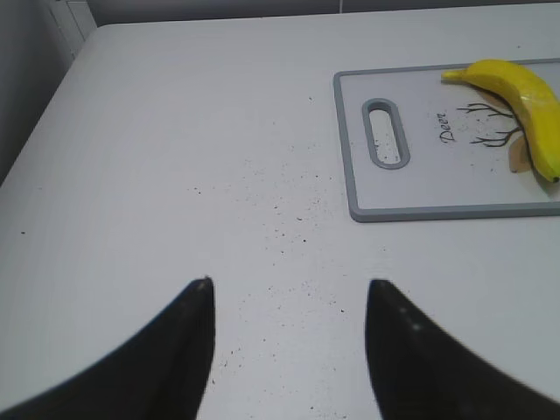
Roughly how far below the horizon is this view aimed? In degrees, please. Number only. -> 53
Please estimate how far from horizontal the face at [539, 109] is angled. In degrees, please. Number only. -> 12
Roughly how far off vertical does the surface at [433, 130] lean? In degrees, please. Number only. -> 89
